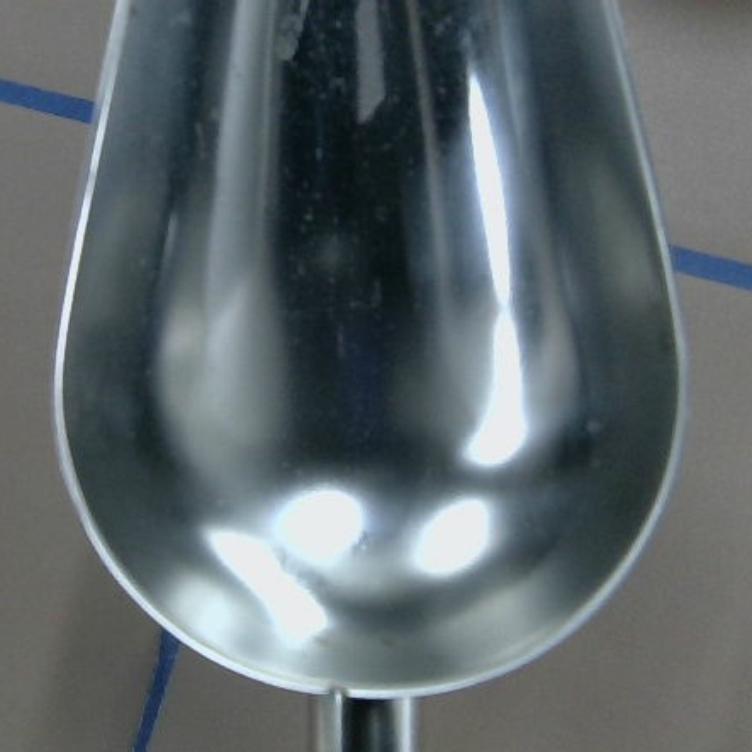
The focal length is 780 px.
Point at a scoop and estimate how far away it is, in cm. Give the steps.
Location: (369, 369)
Opposite edges: (56, 407), (679, 407)
Apparent span = 679 − 56 = 623 px
Real span ≈ 12.1 cm
Distance from the camera = focal length × real span / apparent span = 780 × 12.1 / 623 = 15.1 cm
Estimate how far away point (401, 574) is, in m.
0.144
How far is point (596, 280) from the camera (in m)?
0.160
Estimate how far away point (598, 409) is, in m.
0.155
